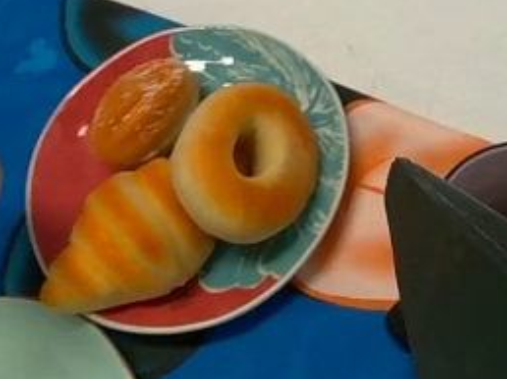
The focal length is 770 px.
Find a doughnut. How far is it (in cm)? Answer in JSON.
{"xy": [246, 152], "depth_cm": 44.4}
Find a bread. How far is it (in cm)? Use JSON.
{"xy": [132, 250], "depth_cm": 42.9}
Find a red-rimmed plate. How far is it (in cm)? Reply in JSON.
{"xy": [242, 275], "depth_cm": 44.7}
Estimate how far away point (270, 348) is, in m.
0.433
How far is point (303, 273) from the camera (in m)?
0.447
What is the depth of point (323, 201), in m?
0.449
